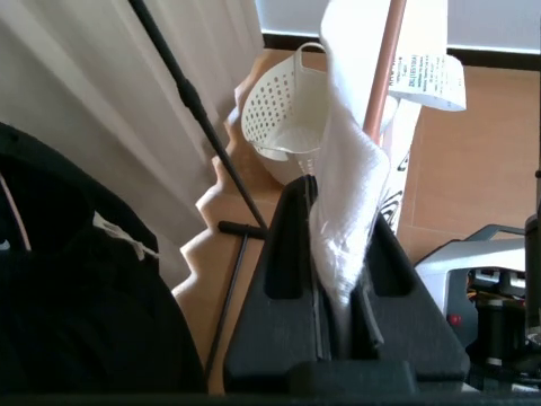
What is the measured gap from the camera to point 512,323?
0.923 m

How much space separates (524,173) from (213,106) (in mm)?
1174

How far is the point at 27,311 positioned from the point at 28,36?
20.81 inches

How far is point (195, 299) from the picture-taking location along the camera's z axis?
1.346 m

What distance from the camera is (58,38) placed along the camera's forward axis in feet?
2.261

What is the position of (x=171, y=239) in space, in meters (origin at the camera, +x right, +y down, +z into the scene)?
(-0.342, 0.128, 1.295)

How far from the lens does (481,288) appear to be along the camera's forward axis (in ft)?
3.253

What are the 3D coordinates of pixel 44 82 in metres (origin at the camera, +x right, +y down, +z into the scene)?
(-0.408, -0.218, 0.684)

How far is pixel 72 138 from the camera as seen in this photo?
781 mm

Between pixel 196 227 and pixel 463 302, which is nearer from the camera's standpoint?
pixel 463 302

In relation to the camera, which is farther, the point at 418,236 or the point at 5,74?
the point at 418,236

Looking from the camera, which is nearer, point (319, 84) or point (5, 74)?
point (5, 74)

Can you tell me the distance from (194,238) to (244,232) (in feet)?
0.640

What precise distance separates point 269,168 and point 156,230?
1.463 feet

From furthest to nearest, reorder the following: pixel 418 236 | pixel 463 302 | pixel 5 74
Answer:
pixel 418 236, pixel 463 302, pixel 5 74

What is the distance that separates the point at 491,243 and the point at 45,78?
1.116 meters

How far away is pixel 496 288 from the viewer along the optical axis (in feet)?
3.199

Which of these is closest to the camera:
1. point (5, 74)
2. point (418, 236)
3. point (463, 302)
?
point (5, 74)

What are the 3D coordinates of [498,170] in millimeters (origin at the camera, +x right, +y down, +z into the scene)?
(851, -120, 1297)

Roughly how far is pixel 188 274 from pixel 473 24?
1.450 metres

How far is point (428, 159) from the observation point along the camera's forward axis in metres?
1.389

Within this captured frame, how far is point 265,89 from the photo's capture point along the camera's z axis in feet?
4.410

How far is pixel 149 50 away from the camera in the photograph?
93.7 centimetres
